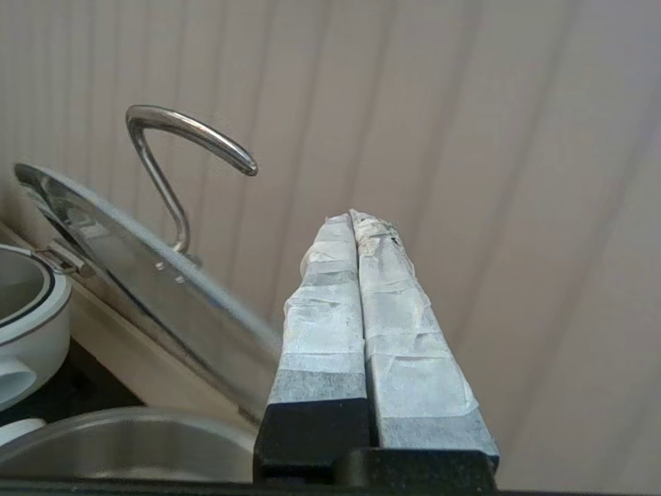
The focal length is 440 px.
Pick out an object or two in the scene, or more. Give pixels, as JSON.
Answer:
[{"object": "lid", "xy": [151, 290]}]

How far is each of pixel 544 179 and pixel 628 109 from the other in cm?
7.1

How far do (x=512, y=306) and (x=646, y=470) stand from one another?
6.34 inches

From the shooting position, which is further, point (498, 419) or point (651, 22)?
point (498, 419)

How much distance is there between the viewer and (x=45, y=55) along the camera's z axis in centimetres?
70.5

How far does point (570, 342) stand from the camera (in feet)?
1.175

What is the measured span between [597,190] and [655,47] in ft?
0.331

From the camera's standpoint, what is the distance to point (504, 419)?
40.3 cm

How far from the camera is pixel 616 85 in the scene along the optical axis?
1.036ft

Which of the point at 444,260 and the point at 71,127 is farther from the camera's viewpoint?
the point at 71,127

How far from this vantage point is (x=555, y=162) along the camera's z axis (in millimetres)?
343

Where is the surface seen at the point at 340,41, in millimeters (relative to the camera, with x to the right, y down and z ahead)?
(9, -199, 423)

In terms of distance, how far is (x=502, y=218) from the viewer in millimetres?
370

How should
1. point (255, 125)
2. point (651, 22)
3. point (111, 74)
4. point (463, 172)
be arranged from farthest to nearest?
point (111, 74) → point (255, 125) → point (463, 172) → point (651, 22)

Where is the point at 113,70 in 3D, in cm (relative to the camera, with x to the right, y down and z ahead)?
(-31.5, -25.6, 62.1)

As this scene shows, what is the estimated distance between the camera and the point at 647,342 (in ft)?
1.088

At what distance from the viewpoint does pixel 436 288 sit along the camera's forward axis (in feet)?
1.362

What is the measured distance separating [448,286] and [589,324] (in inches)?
4.54
